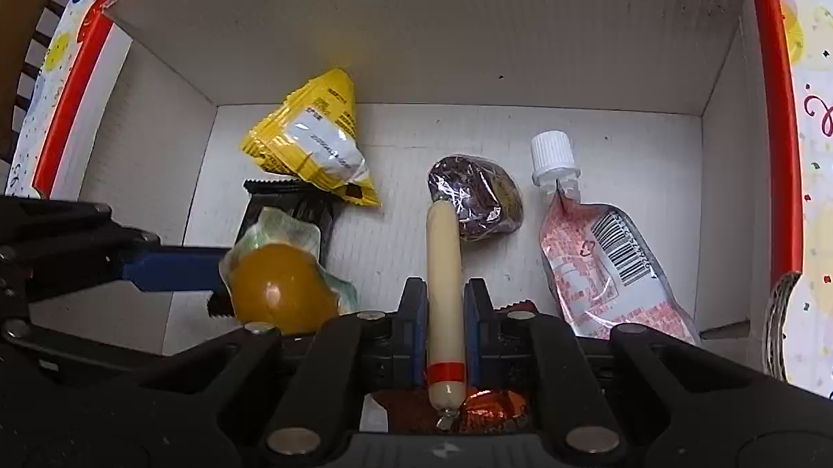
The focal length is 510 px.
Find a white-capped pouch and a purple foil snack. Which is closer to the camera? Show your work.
White-capped pouch: pixel (597, 259), depth: about 14.5 cm
Purple foil snack: pixel (476, 194), depth: about 19.8 cm
Depths: 14.5 < 19.8
Closer: white-capped pouch
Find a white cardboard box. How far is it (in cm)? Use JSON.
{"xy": [421, 9], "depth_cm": 18.5}
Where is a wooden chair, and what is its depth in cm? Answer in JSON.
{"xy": [20, 1], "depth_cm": 48.4}
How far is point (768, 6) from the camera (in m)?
0.117
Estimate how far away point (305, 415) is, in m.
0.060
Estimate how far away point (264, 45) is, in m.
0.222
